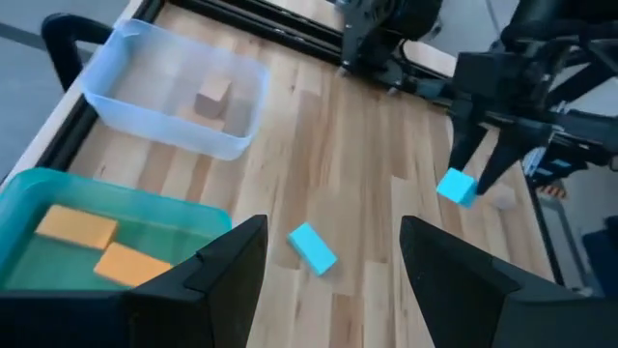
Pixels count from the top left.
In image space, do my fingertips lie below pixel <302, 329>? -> no
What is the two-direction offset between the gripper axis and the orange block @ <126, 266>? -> left 7.2 in; down 4.7 in
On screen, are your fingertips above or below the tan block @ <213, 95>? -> below
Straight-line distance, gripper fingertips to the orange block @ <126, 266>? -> 10.3 in
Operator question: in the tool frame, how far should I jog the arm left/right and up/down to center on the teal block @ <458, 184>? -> right 5.8 in; down 2.6 in
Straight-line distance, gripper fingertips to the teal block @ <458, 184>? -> 10.7 in
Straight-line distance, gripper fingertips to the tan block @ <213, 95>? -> 13.3 in
